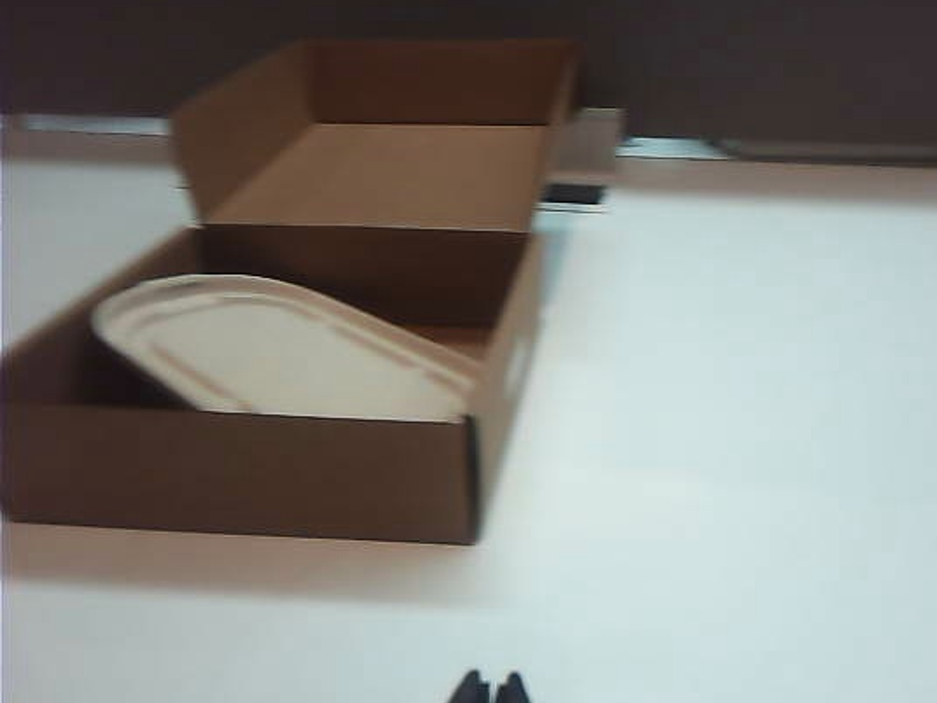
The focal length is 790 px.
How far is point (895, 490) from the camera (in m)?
0.34
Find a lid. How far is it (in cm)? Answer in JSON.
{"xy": [416, 135], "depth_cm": 58.4}
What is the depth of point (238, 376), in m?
0.37
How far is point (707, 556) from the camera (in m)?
0.31
